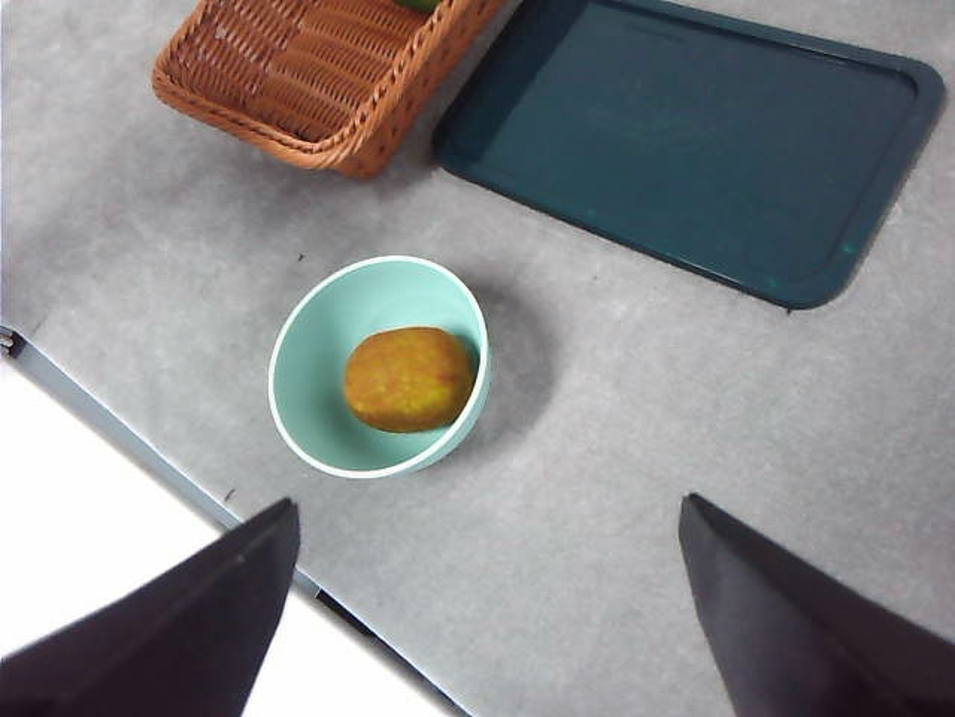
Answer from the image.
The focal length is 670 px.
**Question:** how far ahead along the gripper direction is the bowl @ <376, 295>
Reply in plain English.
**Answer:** Approx. 10.4 in.

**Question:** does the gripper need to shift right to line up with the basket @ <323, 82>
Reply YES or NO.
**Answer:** NO.

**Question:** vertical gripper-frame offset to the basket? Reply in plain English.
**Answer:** 3.1 in up.

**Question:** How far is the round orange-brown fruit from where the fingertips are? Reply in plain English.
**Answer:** Approximately 8.7 in.

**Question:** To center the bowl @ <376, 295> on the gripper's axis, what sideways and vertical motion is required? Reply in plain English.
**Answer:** The gripper should go 2.5 in left and 1.3 in down.

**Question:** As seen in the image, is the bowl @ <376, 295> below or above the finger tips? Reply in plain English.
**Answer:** The bowl @ <376, 295> appears above the finger tips in the image.

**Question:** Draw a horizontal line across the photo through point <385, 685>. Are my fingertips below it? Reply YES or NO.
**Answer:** NO.

